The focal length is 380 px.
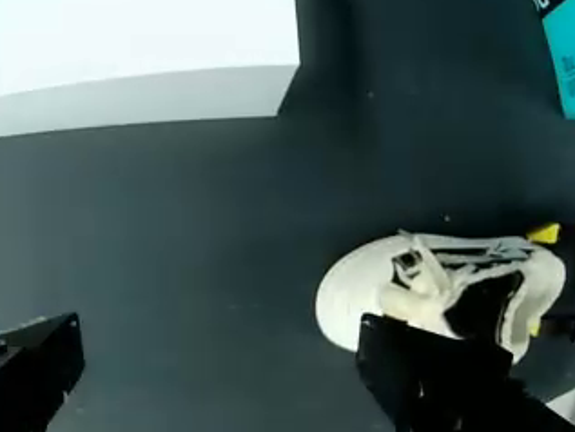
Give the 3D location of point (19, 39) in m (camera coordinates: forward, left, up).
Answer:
(0.287, 0.267, 0.181)

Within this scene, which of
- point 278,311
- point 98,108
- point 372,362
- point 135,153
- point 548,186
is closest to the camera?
point 372,362

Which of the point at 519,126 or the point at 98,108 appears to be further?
the point at 519,126

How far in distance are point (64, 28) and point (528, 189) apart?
0.516m

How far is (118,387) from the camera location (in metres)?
0.328

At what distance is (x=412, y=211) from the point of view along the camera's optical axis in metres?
0.349

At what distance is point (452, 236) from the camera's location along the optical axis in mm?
357

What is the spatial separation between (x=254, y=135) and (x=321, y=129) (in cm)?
6.0

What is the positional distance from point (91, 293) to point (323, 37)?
0.323m

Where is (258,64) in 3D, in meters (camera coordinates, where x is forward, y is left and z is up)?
(0.183, 0.013, 0.077)

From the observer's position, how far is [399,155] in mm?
344

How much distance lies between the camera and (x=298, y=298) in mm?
342

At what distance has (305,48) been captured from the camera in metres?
0.326

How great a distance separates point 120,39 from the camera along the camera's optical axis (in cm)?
30.3

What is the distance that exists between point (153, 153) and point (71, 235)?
11.0 cm

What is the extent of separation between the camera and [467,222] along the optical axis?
35.8 centimetres

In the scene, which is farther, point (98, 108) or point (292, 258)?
point (292, 258)

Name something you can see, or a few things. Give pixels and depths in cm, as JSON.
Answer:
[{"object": "shoe", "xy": [443, 296], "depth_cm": 26.3}]
